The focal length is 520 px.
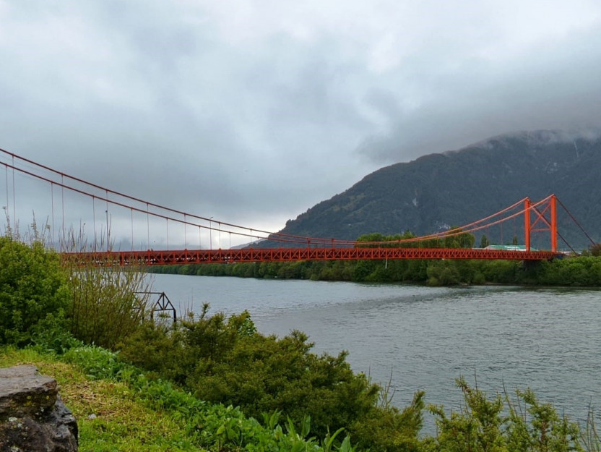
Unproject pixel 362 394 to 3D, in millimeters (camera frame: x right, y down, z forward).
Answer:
(683, 1858, 5595)

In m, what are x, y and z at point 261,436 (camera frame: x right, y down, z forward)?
(-0.30, 1.59, 3.79)

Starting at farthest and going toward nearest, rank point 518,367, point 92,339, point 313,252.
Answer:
point 313,252
point 518,367
point 92,339

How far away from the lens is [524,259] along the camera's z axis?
5322 cm

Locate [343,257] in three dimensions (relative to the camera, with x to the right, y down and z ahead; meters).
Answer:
(3.00, 2.31, 36.46)

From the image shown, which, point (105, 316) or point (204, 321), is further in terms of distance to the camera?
point (105, 316)

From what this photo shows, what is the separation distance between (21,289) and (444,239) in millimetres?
64670

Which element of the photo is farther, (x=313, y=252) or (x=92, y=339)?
(x=313, y=252)

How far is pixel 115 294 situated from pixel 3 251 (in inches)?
69.6

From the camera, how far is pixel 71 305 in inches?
308

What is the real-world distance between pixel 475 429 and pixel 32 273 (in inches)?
245

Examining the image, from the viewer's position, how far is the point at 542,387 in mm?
11518

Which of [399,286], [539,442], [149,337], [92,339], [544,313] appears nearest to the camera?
[539,442]

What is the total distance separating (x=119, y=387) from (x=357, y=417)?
244 centimetres

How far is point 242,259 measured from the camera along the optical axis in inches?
1074

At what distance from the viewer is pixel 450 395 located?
10.3m

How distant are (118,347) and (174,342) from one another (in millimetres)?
1403

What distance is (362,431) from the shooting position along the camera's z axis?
4922 mm

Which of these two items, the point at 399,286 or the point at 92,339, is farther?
the point at 399,286

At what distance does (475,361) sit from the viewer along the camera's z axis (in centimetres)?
1443

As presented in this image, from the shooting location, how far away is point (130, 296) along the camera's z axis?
840cm

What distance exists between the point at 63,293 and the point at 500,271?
178 feet

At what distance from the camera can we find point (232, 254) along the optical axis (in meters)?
28.8
